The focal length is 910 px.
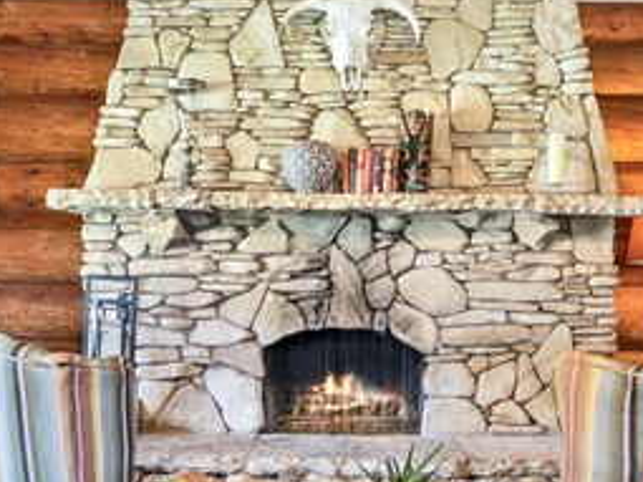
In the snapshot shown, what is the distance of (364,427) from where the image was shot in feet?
15.9

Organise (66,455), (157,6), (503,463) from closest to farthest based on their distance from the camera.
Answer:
(66,455), (503,463), (157,6)

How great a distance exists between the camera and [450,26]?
15.8 ft

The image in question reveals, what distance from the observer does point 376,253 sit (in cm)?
473

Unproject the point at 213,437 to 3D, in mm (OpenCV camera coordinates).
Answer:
(-539, 985, 4545)

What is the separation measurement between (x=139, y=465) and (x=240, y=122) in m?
1.82

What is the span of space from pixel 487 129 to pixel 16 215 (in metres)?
2.80

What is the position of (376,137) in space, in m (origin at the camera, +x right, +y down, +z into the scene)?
(0.29, -0.53, 4.77)

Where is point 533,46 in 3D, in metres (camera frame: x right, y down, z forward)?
(1.11, -1.01, 4.81)

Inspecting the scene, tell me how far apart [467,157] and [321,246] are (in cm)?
89

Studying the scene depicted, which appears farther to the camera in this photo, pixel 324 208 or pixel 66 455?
pixel 324 208

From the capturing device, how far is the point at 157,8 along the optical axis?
16.1 ft

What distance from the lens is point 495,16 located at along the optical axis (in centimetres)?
483

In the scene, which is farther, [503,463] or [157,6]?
[157,6]

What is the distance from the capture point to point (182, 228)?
15.5 feet

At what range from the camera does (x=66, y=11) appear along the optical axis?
5.47 m

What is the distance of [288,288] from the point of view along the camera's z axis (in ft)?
15.5

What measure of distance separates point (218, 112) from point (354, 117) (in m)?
0.71

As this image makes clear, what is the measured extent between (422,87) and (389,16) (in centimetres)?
42

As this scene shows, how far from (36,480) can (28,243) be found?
3.32 m

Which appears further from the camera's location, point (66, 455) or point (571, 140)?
point (571, 140)

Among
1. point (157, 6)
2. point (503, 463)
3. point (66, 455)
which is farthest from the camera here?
point (157, 6)

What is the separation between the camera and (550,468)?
421cm
